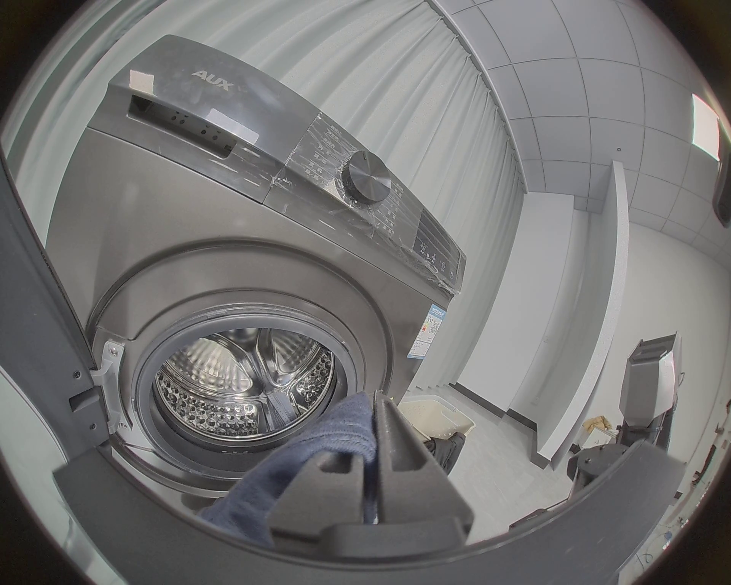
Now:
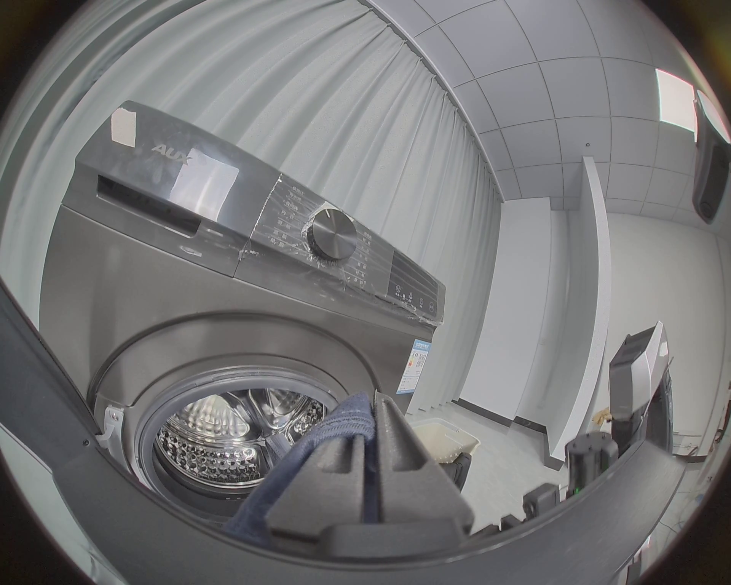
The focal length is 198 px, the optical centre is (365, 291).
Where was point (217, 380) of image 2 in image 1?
[231, 315]
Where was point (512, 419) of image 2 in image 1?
[505, 411]
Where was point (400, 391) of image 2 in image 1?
[411, 355]
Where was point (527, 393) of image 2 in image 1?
[523, 388]
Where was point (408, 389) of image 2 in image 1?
[418, 354]
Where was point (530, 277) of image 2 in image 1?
[544, 272]
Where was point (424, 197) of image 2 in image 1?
[448, 174]
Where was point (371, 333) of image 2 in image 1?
[392, 288]
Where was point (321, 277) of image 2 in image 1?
[351, 218]
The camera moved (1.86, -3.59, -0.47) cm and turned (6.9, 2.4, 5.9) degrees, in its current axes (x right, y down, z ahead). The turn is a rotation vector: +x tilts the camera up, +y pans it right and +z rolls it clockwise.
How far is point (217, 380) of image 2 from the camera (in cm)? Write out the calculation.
In image 1: (231, 315)
Lens distortion: too large to triangulate
Estimated depth ≈ 16.7 cm
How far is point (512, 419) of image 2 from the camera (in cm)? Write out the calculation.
In image 1: (505, 411)
Lens distortion: too large to triangulate
Estimated depth ≈ 160.0 cm
